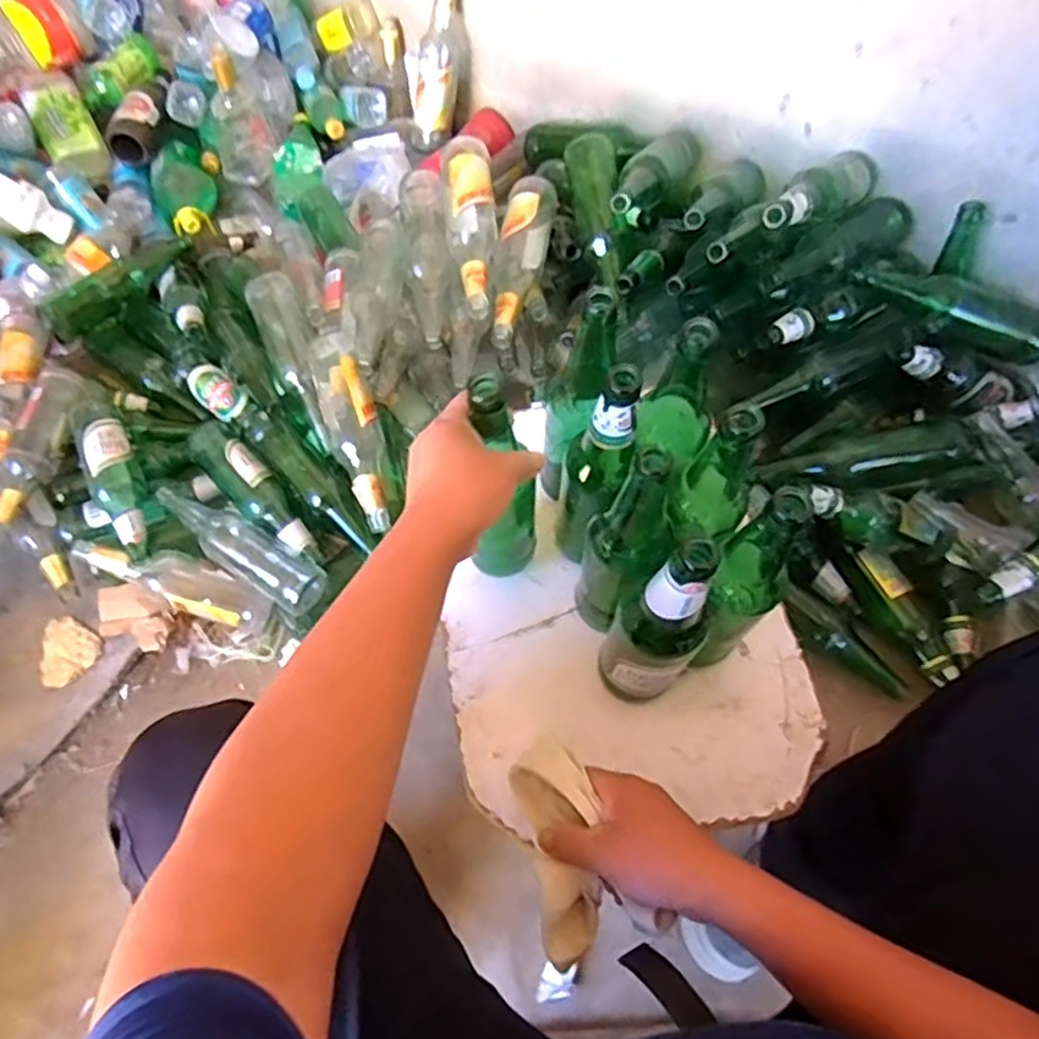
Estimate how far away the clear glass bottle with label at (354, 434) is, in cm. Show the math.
Edges: (316, 336), (391, 524)
Physical span ≈ 26.2 cm
Span in the image = √((391 − 316)² + (524 − 336)²) = 202 px
Focal length ≈ 720 px
Depth = focal length × physical span / span in the image = 720 × 26.2 / 202 = 93.4 cm
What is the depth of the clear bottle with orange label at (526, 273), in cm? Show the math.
Edges: (535, 175), (505, 351)
Physical span ≈ 24.3 cm
Span in the image = √((535 − 505)² + (351 − 175)²) = 179 px
Depth = focal length × physical span / span in the image = 720 × 24.3 / 179 = 97.7 cm
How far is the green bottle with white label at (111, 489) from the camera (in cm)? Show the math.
Edges: (88, 406), (144, 556)
Physical span ≈ 21.6 cm
Span in the image = √((144 − 88)² + (556 − 406)²) = 160 px
Depth = focal length × physical span / span in the image = 720 × 21.6 / 160 = 97.2 cm
